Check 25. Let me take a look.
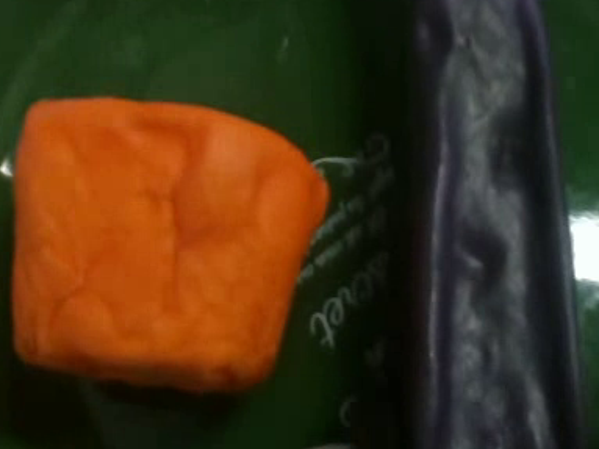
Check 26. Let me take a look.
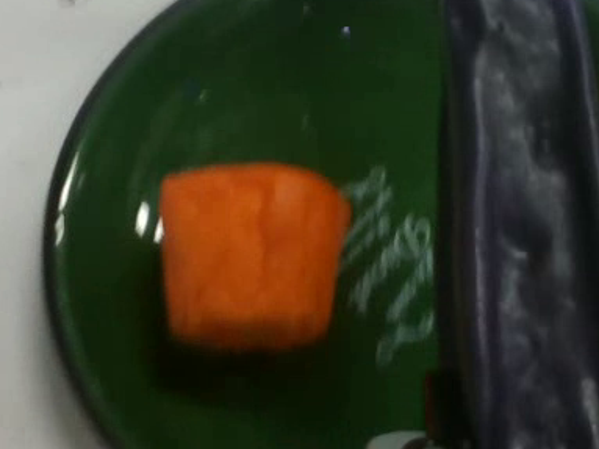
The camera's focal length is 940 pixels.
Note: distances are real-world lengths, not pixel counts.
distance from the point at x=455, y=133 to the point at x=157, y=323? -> 18.2 cm.
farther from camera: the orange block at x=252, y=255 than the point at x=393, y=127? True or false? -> False.
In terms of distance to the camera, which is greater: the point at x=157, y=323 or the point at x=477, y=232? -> The point at x=157, y=323.
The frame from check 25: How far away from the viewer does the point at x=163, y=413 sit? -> 21.3 cm.
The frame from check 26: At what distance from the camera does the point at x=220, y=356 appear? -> 31.8 cm.
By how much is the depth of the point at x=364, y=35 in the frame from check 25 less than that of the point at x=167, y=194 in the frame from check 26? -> 5.4 cm.
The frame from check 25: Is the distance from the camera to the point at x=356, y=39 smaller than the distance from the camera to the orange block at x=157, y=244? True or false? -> False.
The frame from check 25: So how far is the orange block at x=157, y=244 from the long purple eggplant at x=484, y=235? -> 6.0 cm.
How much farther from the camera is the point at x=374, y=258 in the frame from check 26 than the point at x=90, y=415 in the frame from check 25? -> 11.2 cm.
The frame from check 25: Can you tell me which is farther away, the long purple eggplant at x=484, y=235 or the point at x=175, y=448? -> The point at x=175, y=448.
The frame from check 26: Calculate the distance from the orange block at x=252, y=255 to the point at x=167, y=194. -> 3.2 cm.
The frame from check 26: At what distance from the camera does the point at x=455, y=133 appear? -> 16.2 cm.
